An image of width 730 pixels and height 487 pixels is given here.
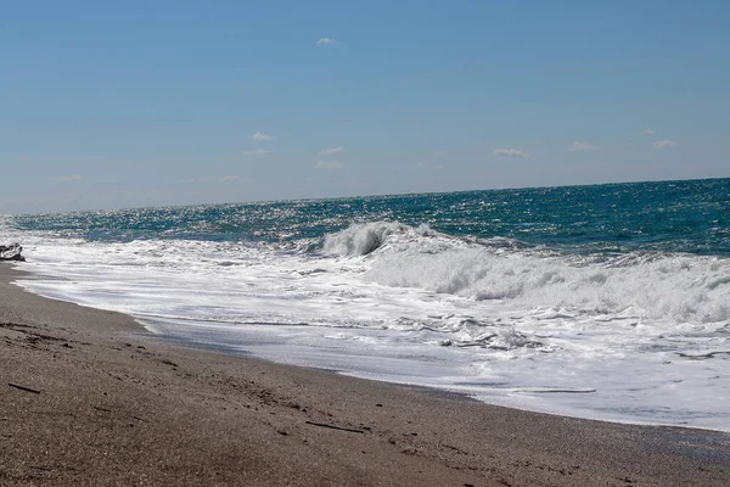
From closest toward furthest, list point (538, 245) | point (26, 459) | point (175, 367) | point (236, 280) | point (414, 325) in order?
point (26, 459)
point (175, 367)
point (414, 325)
point (236, 280)
point (538, 245)

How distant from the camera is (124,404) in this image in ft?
13.9

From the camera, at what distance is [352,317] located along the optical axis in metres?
12.1

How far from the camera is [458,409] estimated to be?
21.2ft

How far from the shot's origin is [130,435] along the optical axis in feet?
12.4

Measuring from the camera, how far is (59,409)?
3.89 m

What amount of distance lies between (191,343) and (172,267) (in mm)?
13748

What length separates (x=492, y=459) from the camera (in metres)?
4.89

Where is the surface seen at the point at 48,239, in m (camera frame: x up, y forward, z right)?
(0.23, 40.69, -17.14)

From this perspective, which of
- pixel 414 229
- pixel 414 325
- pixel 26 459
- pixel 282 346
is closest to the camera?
pixel 26 459

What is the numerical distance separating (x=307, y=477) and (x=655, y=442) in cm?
323

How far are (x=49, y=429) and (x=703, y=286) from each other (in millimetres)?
12115

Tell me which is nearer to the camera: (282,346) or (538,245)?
(282,346)

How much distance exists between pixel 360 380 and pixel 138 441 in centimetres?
399

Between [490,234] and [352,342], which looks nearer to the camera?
[352,342]

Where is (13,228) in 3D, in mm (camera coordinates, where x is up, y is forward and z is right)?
(1183, 58531, -27303)

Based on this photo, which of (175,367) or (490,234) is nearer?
(175,367)

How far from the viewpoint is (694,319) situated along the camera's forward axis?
11.7 meters

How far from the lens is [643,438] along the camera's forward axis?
19.1ft

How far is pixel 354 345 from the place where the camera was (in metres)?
9.65

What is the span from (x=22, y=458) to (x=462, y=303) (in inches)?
461

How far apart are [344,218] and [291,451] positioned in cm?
4801

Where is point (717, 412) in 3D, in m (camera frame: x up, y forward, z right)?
(-1.49, 6.64, 3.11)
